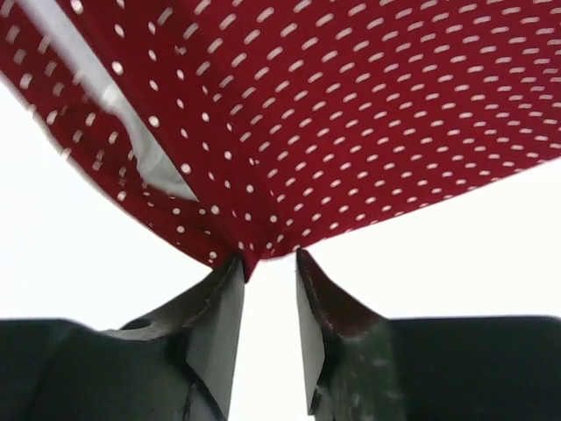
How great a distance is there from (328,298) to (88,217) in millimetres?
159

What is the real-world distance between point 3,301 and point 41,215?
6.2cm

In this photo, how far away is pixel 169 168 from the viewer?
0.545 feet

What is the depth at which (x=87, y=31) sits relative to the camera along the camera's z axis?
0.133 m

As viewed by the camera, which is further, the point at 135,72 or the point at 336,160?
the point at 336,160

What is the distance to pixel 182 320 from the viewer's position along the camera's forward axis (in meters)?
0.077

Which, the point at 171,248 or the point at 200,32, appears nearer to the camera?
the point at 200,32

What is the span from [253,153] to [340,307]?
0.370 feet

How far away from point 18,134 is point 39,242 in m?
0.060

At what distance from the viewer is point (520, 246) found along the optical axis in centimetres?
27.5

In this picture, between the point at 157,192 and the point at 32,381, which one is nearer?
the point at 32,381

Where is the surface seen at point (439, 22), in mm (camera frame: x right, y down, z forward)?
(73, -88, 158)

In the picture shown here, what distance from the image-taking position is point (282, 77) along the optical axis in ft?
0.537

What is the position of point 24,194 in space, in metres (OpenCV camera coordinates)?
(-0.136, -0.010, 0.181)

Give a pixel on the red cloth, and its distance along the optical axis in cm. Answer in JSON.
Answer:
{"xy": [350, 114], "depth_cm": 17.6}

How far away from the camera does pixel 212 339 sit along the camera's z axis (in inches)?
3.21

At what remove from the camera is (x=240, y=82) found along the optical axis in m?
0.163

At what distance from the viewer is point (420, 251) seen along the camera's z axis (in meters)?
0.257
